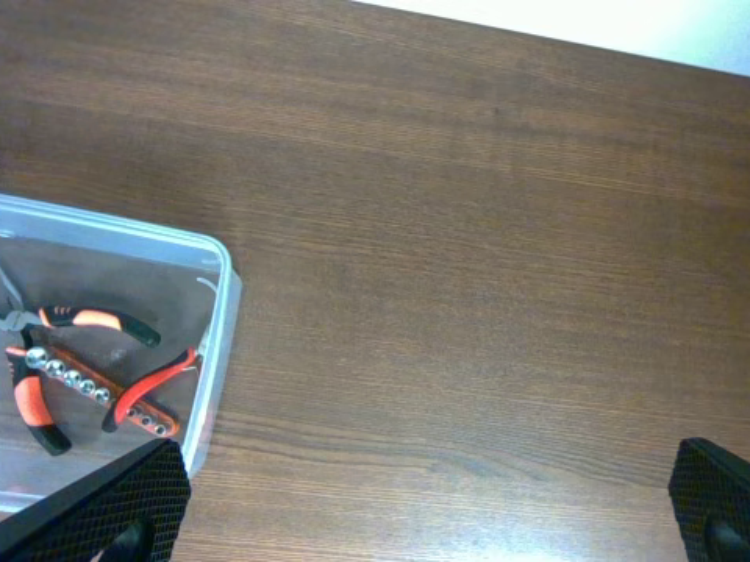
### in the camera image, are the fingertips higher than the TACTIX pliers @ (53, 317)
no

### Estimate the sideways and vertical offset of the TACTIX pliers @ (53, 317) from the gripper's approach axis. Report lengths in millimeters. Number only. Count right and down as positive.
(-285, 116)

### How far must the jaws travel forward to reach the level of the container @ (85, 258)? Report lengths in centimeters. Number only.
31.1

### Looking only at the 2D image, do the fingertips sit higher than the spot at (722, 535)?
yes

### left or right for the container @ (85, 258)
left

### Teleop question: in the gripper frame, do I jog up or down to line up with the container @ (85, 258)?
down

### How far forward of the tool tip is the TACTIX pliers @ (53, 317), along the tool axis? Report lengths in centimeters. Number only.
26.6

